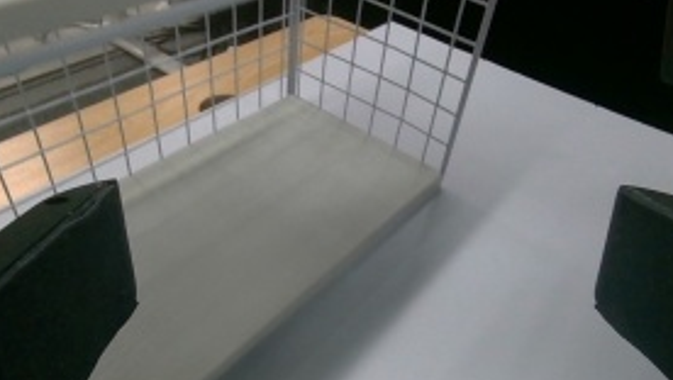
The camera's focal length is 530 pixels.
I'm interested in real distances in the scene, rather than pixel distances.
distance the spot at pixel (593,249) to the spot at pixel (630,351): 84 mm
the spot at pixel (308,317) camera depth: 302 mm
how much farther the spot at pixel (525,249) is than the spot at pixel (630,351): 57 mm
